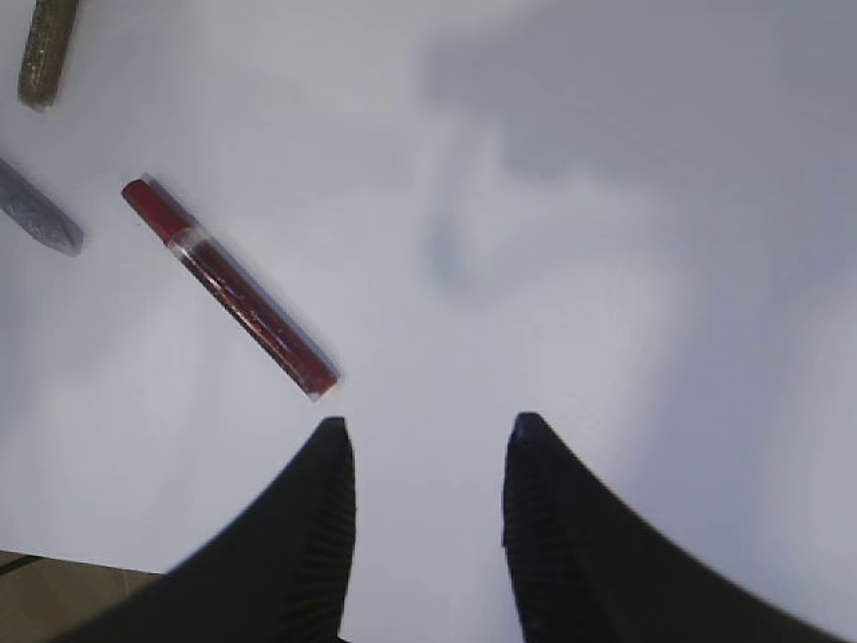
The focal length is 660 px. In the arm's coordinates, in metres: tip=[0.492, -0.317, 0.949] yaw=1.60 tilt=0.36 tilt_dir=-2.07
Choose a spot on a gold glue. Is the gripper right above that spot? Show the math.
Gold glue: at (47, 46)
Where the gripper would land: (537, 269)
Offset right in the image ≈ -0.225 m
Offset up in the image ≈ 0.092 m
Image right, in the arm's axes = (cos(yaw), sin(yaw)) = (cos(1.60), sin(1.60)) = (-0.029, 1.000)
Image up, in the arm's axes = (-sin(yaw), cos(yaw)) = (-1.000, -0.029)
Move = offset right × image right + offset up × image up = -0.225 × (-0.029, 1.000) + 0.092 × (-1.000, -0.029) = (-0.085, -0.228) m
New position = tip + move = (0.492, -0.317) + (-0.085, -0.228) = (0.407, -0.545) m
Distance to move = √((-0.085)² + (-0.228)²) = 0.243 m
Lined up (within 0.02 m)? 0.243 ≥ 0.02, so no
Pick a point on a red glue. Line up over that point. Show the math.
Red glue: at (230, 287)
Where the gripper would land: (537, 269)
Offset right in the image ≈ -0.135 m
Offset up in the image ≈ -0.014 m
Image right, in the arm's axes = (cos(yaw), sin(yaw)) = (cos(1.60), sin(1.60)) = (-0.029, 1.000)
Image up, in the arm's axes = (-sin(yaw), cos(yaw)) = (-1.000, -0.029)
Move = offset right × image right + offset up × image up = -0.135 × (-0.029, 1.000) + (-0.014) × (-1.000, -0.029) = (0.018, -0.135) m
New position = tip + move = (0.492, -0.317) + (0.018, -0.135) = (0.510, -0.452) m
Distance to move = √(0.018² + (-0.135)²) = 0.136 m
Lined up to begin with (within 0.02 m)? 0.136 ≥ 0.02, so no
